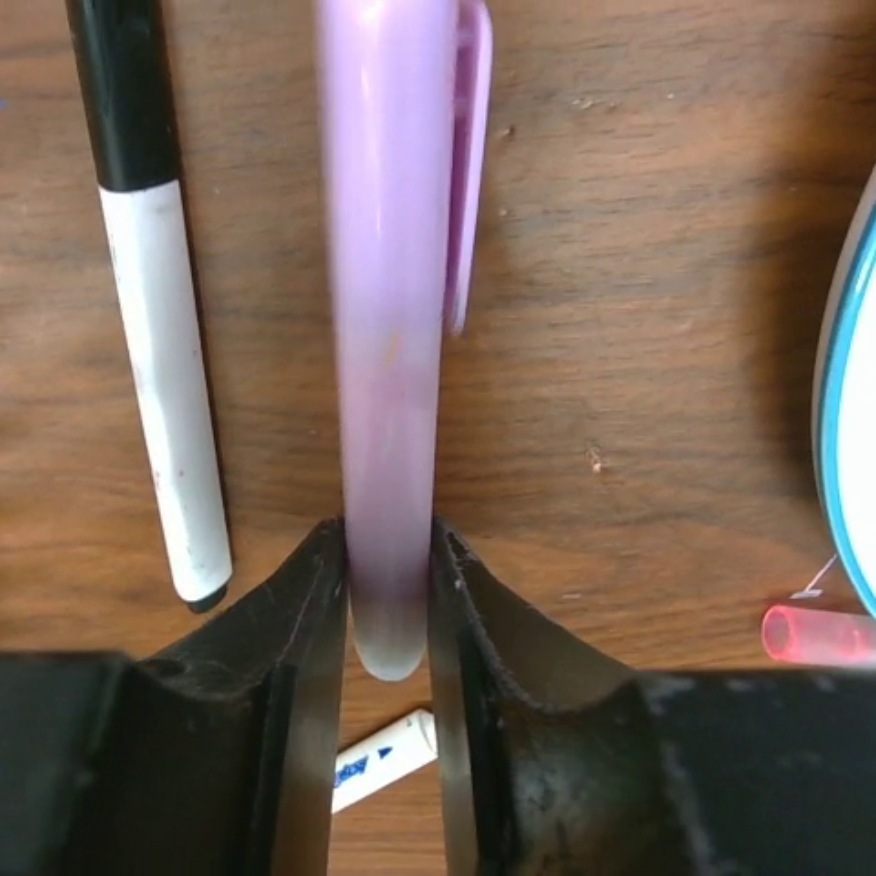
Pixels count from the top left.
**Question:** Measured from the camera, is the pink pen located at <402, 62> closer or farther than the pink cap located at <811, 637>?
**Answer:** Closer

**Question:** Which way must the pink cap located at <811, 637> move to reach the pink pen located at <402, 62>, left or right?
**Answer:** Left

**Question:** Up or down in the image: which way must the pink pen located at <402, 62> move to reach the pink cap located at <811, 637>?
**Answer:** Down

